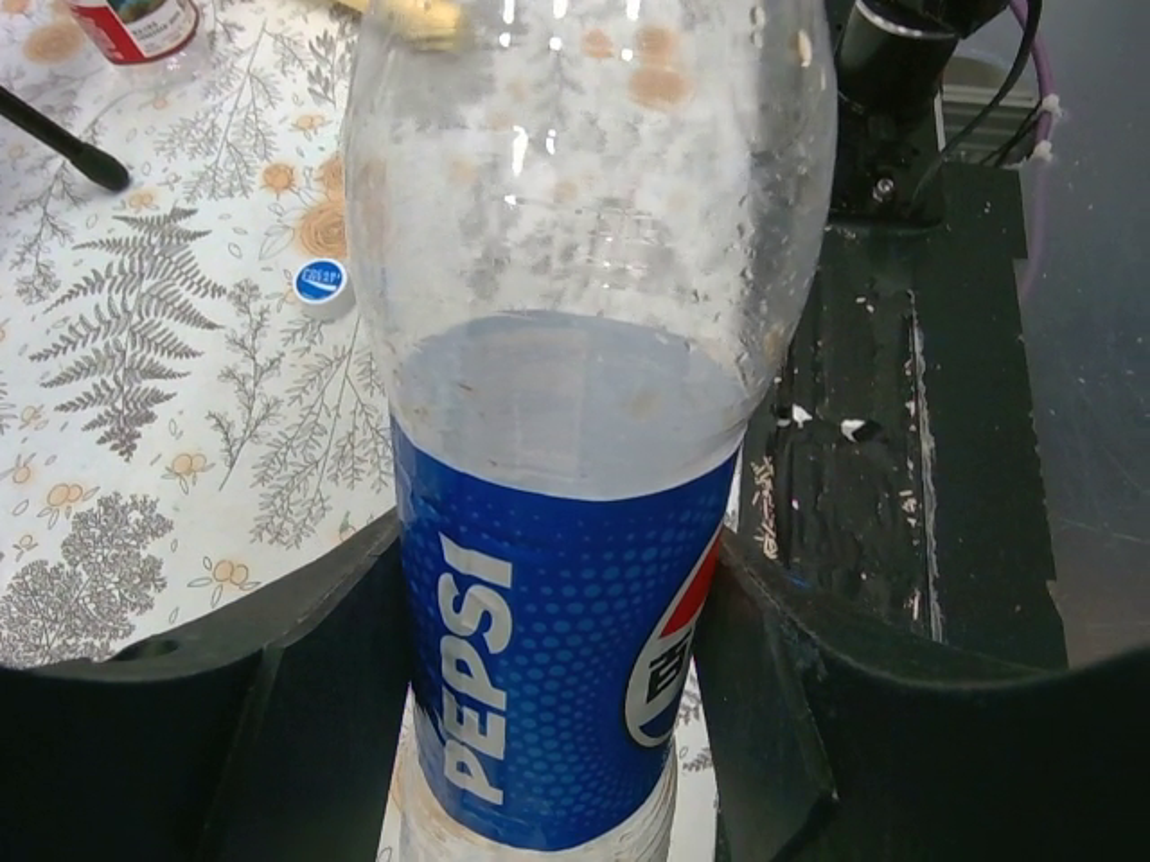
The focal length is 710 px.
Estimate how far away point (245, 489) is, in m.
0.337
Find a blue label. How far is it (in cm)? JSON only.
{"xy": [557, 606], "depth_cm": 9.5}
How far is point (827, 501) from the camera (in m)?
0.335
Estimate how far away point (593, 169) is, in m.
0.075
